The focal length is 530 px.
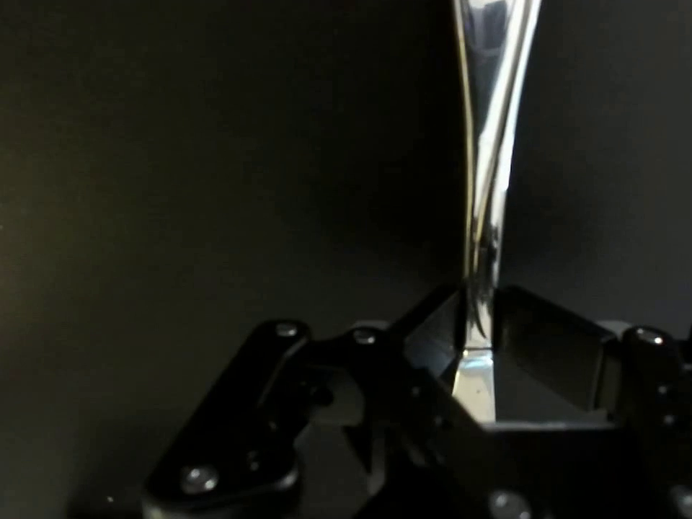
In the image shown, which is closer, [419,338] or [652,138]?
[419,338]

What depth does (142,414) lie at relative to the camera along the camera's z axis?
0.208 m

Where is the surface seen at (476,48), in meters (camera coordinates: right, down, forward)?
(0.036, -0.058, 0.143)

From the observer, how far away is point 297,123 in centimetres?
16.1

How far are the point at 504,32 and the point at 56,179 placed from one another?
0.142m

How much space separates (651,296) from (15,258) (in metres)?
0.216

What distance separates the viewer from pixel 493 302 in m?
0.160

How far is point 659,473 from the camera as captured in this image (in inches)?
2.80

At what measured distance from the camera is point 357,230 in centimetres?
17.3

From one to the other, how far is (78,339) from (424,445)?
6.07 inches

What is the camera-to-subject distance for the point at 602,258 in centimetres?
17.2

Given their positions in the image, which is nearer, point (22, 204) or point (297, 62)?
point (297, 62)

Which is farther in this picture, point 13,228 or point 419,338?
point 13,228

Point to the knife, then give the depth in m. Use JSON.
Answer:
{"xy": [492, 145], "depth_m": 0.152}

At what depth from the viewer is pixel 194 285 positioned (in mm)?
185

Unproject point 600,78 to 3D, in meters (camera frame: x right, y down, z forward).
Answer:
(0.074, -0.053, 0.150)

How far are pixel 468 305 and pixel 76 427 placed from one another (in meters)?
0.158

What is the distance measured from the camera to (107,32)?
0.509 ft
